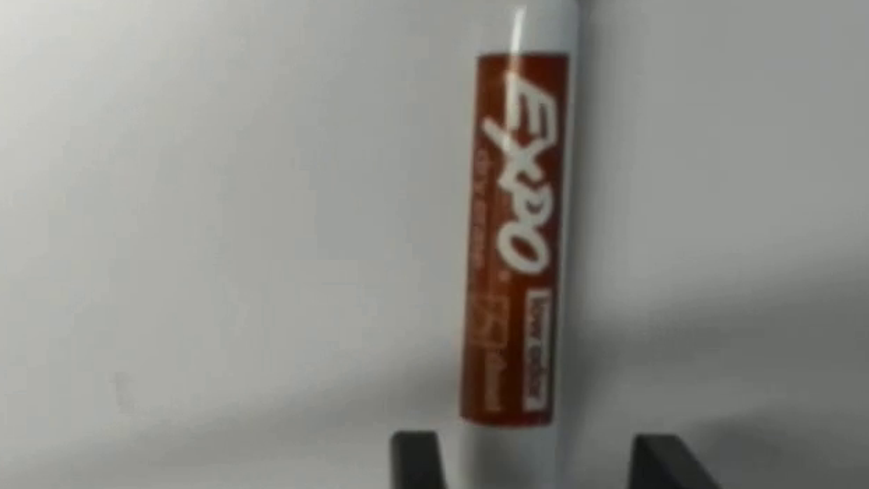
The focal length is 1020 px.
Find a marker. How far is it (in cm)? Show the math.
Position in the image: (498, 461)
Endpoints: (472, 194), (569, 199)
Size in pixels = sqrt((569 - 472)^2 + (199 - 194)^2) = 97 px
Actual size: about 1.6 cm
Depth = focal length * actual size / size in pixels = 1020 * 1.6 / 97 = 16.8 cm
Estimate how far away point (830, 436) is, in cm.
19.2
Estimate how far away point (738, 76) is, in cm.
17.8
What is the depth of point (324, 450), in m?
0.195
